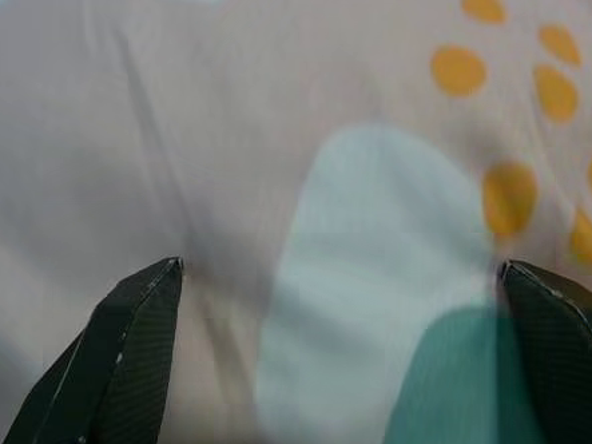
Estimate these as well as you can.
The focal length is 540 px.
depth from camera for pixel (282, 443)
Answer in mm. That's 102 millimetres.
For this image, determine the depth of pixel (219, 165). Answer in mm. Estimated at 113 millimetres.
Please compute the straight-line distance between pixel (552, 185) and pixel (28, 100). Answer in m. They're about 0.123 metres apart.
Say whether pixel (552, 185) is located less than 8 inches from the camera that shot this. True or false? True
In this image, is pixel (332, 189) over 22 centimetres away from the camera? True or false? False
